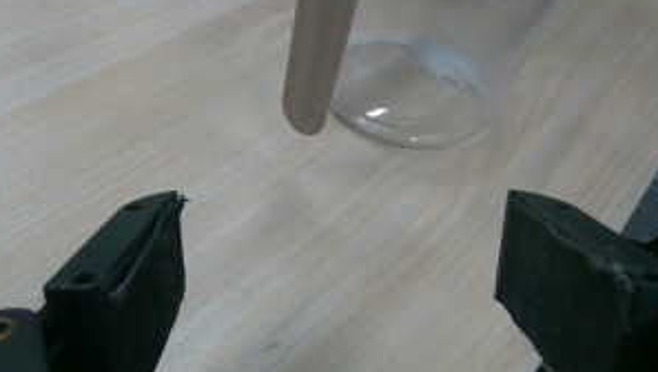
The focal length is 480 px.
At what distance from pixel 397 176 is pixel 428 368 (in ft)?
0.23

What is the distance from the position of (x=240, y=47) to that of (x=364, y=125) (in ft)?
0.24

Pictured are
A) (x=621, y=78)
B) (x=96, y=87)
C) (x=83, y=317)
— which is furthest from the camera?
(x=621, y=78)

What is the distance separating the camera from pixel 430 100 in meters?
0.17

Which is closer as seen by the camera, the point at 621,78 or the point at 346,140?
the point at 346,140

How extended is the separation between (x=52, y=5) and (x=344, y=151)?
152 mm

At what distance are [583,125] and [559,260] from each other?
0.516 ft

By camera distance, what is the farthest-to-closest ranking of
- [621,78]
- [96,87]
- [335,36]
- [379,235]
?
[621,78] → [96,87] → [379,235] → [335,36]

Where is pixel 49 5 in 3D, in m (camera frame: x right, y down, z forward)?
(-0.127, -0.082, 0.210)

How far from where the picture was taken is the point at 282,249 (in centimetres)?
15.2

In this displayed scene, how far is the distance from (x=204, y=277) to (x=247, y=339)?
23 mm

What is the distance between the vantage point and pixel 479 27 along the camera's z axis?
15.0 cm

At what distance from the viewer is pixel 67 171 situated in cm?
15.6

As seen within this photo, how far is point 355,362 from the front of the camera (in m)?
0.13

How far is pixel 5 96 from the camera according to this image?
0.17 meters

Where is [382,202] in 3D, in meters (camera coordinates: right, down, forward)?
(0.018, 0.006, 0.170)

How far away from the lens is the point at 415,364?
136mm

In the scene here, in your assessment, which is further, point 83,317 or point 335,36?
point 335,36

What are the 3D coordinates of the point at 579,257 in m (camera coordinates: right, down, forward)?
(0.038, 0.011, 0.075)

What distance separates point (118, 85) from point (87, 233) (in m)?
0.07

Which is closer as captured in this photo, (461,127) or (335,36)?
(335,36)

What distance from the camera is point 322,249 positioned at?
0.507ft

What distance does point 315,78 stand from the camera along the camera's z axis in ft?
0.46
